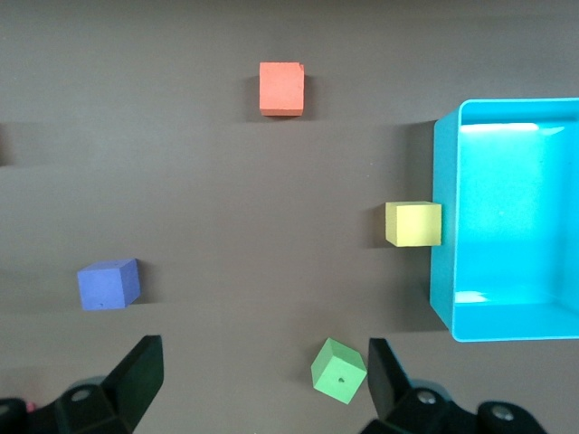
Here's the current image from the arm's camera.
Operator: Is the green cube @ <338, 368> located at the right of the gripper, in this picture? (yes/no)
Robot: yes
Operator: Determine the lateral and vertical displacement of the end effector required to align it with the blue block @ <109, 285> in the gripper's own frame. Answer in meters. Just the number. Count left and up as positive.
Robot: (0.248, -0.075)
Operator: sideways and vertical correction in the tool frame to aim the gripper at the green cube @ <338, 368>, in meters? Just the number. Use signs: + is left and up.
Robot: (-0.084, -0.205)
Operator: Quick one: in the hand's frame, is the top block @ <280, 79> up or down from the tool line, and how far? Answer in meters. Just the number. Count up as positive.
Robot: 0.209
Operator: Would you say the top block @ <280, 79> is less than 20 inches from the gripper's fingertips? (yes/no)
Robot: yes
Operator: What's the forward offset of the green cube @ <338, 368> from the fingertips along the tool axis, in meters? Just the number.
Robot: 0.336
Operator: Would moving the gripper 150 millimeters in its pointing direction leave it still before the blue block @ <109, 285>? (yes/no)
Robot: yes
